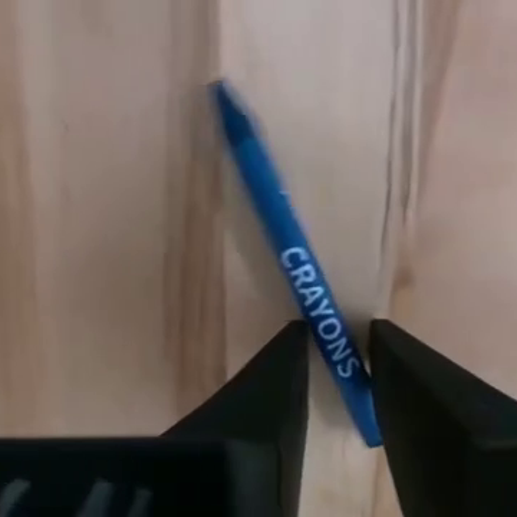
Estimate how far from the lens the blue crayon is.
96 millimetres

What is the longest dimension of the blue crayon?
87 millimetres

